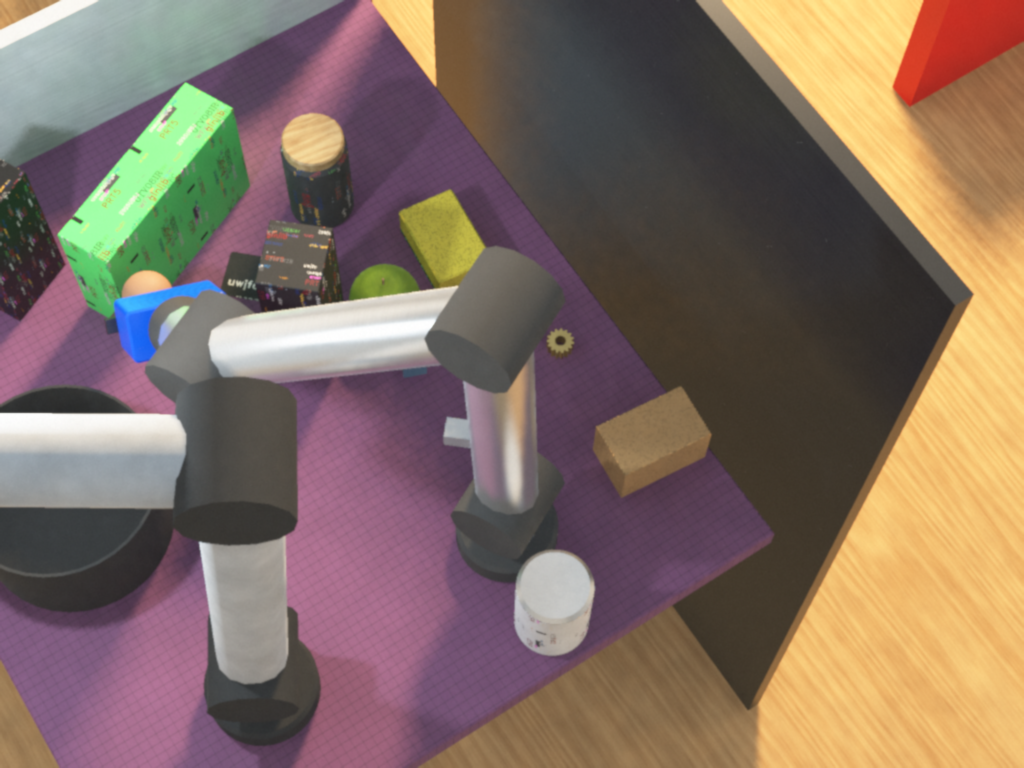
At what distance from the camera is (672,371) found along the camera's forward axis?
2166mm

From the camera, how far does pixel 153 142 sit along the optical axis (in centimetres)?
183.0

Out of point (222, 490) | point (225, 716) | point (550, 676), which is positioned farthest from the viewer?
point (550, 676)

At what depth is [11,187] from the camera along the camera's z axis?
1.76m

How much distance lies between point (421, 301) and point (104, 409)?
1.678 feet

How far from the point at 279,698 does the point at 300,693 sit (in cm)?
10.0

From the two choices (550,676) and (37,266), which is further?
(37,266)

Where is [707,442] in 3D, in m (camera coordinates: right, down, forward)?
(0.200, 0.060, 1.818)

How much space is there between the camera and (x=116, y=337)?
6.252ft

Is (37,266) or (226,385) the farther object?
(37,266)

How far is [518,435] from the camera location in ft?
5.03

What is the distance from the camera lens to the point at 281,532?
1227mm

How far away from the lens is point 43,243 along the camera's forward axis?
187.4 cm

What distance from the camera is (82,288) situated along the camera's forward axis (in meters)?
1.88

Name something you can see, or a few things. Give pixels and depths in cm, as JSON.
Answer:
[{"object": "can", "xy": [553, 602], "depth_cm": 167.1}, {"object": "gear", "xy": [557, 348], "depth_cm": 189.0}]

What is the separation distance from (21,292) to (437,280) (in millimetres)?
439

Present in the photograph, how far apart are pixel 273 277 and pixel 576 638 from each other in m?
0.46

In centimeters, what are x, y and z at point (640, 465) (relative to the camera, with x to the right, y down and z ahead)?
(12.9, 8.2, 178.5)
